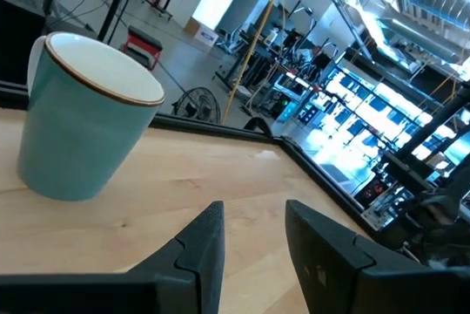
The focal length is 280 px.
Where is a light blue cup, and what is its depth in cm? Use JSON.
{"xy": [85, 131], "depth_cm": 21.2}
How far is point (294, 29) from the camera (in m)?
4.07
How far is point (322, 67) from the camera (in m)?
4.21
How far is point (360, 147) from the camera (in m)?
3.98
